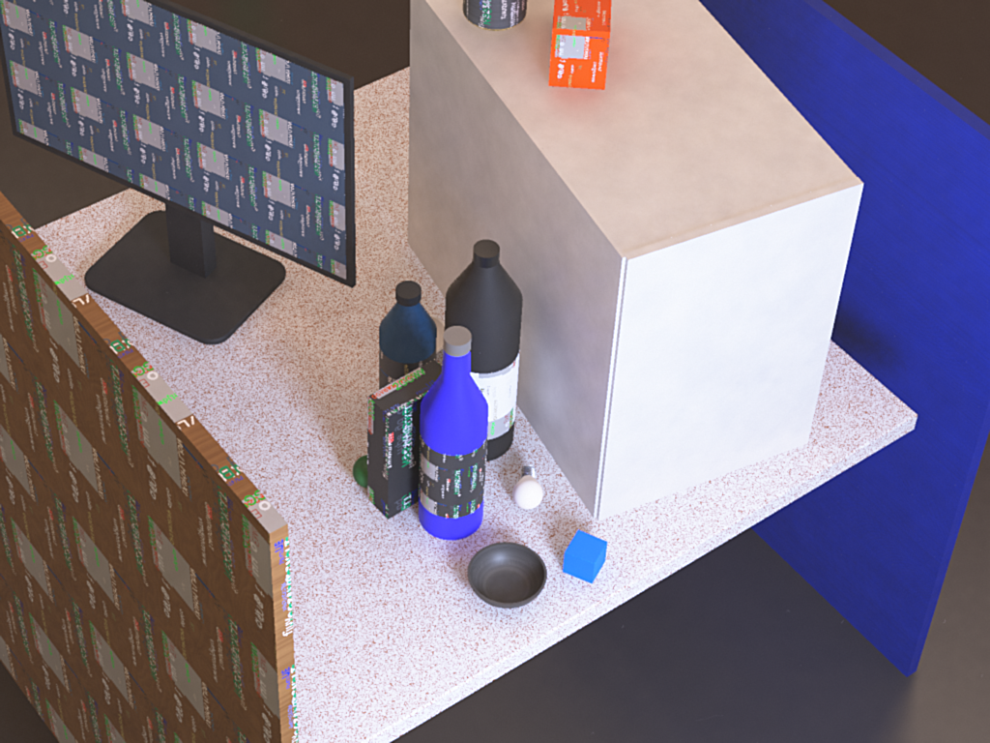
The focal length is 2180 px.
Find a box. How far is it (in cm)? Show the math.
Location: (580, 44)
Opposite edges: (551, 41), (608, 45)
Size in pixels = sqrt((608 - 551)**2 + (45 - 41)**2) = 57 px
Actual size ~ 6.3 cm
Depth = focal length * actual size / size in pixels = 2180 * 6.3 / 57 = 240.9 cm
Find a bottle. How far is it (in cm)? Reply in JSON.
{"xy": [492, 335], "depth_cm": 246.1}
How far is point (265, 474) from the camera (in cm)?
259.2
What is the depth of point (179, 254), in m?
2.80
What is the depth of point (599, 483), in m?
2.52
